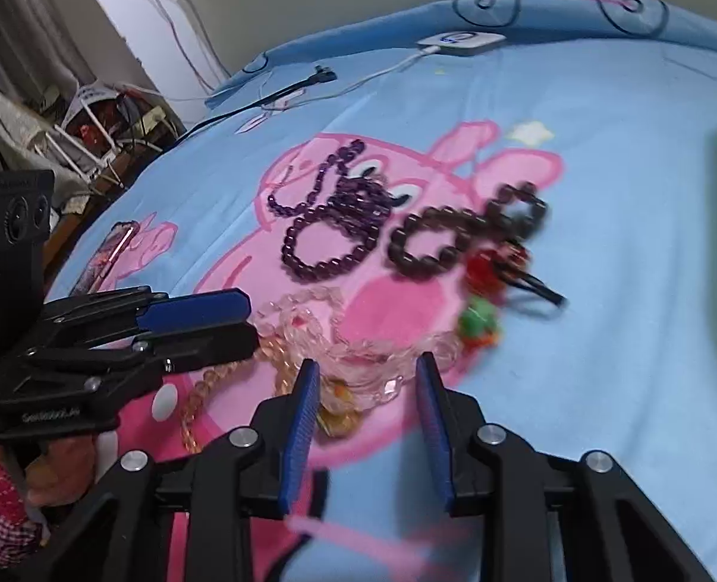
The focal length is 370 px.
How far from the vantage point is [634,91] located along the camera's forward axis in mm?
170

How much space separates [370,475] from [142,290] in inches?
6.14

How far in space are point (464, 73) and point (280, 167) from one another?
0.588 feet

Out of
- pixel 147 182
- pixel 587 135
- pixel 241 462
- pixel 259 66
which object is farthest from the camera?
pixel 259 66

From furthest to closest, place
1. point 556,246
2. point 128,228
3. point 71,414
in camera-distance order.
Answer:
1. point 128,228
2. point 556,246
3. point 71,414

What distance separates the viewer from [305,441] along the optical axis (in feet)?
0.304

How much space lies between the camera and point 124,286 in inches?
11.07

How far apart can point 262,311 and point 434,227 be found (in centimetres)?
9.6

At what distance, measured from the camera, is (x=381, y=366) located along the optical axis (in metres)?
0.138

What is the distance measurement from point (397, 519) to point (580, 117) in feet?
0.758

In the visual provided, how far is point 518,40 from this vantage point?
27.8 centimetres

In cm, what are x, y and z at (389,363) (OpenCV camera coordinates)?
(1.2, 2.8, 13.7)

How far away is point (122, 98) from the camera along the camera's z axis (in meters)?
0.599

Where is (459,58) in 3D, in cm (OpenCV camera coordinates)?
(9.7, -22.4, 29.2)

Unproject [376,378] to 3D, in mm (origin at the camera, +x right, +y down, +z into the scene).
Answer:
(7, 33, 135)

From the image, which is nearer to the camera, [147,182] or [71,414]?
[71,414]

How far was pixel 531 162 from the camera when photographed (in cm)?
16.9

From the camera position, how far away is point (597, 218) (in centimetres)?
13.3

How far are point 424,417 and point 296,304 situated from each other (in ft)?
0.305

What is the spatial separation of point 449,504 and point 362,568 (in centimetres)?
5.3

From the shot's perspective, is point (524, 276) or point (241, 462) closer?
point (241, 462)

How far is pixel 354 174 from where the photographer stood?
228 millimetres
